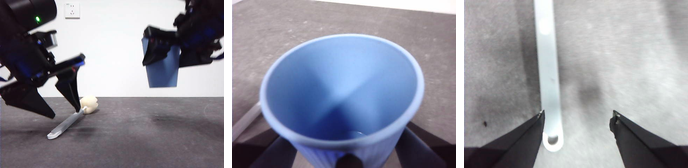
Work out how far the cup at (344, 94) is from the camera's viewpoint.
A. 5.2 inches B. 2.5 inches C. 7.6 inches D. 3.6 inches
A. 5.2 inches
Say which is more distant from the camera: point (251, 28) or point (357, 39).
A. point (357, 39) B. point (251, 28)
B. point (251, 28)
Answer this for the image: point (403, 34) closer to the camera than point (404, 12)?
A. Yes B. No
A. Yes
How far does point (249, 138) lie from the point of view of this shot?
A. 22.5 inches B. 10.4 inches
B. 10.4 inches
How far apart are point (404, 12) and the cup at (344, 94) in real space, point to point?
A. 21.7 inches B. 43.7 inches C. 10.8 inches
A. 21.7 inches
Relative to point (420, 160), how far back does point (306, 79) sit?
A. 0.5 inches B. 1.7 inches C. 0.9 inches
C. 0.9 inches
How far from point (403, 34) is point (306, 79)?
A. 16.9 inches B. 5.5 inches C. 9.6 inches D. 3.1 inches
A. 16.9 inches
